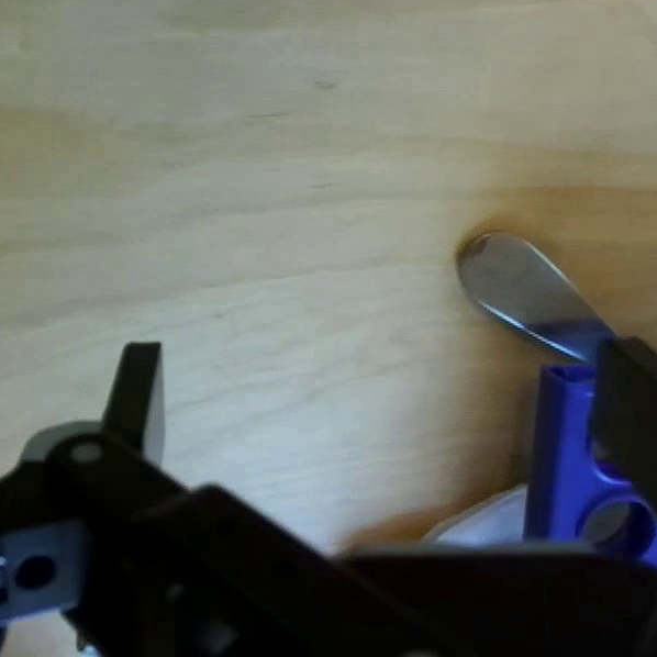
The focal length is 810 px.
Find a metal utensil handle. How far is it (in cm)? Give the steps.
Pixel: (519, 290)
Edge pixels: (510, 327), (556, 266)
Apparent size = √((556 - 510)² + (327 - 266)²) = 76 px
Actual size ≈ 2.5 cm
Depth = focal length × actual size / apparent size = 810 × 2.5 / 76 = 26.6 cm
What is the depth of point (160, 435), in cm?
14.9
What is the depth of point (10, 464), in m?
0.285
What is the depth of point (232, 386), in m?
0.276
